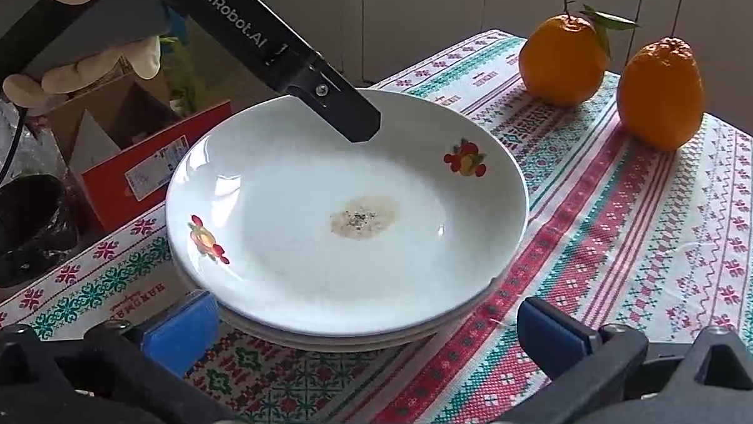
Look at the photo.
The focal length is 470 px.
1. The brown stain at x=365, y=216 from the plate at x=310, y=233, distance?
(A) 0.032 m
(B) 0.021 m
A
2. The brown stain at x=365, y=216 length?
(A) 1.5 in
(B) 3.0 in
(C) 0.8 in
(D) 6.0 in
A
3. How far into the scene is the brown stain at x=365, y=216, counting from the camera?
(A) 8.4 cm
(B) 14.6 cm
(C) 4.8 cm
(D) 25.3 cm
D
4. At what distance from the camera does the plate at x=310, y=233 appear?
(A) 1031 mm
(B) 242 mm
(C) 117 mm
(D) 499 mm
B
